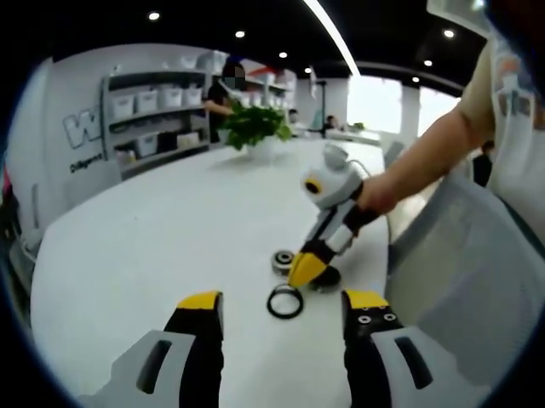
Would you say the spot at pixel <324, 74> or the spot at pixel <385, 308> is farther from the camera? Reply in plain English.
Of the spot at pixel <324, 74> and the spot at pixel <385, 308>, the one sitting further away is the spot at pixel <324, 74>.

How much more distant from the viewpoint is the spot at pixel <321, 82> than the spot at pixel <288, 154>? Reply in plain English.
Depth-wise, the spot at pixel <321, 82> exceeds the spot at pixel <288, 154> by 666 mm.

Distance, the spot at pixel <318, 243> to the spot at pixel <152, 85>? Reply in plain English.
In the real scene, the spot at pixel <318, 243> and the spot at pixel <152, 85> are separated by 2850 mm, point to point.

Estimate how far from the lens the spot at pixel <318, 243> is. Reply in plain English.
Looking through the camera, the spot at pixel <318, 243> is about 221 mm away.

